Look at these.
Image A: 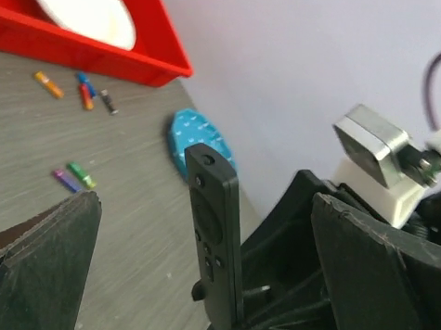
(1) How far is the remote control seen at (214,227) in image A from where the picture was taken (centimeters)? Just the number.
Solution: 19.0
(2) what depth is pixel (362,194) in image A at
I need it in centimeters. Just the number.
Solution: 24.7
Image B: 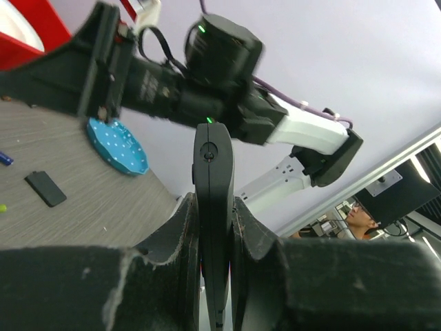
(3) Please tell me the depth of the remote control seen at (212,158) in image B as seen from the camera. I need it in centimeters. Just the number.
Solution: 9.3
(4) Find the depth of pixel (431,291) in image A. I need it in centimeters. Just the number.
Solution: 7.1
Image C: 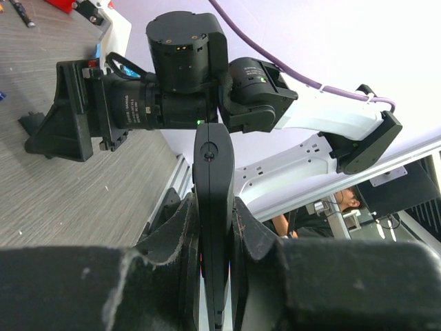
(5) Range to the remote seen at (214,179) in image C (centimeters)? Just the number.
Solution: 9.1
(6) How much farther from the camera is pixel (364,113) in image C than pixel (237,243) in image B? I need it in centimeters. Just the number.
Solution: 29.6
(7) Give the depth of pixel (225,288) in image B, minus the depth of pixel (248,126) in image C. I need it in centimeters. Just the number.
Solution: -18.5
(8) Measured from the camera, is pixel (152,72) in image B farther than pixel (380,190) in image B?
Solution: Nope.
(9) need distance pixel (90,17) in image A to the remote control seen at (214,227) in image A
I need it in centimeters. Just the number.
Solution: 54.1
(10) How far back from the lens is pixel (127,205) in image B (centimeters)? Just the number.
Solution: 57.4
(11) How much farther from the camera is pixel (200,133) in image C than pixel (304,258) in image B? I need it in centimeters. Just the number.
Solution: 6.2
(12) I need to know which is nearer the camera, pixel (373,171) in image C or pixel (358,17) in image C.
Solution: pixel (358,17) in image C
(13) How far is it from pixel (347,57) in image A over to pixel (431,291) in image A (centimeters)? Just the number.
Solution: 73.8
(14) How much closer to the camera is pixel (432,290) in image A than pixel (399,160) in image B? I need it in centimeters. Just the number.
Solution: 73.7
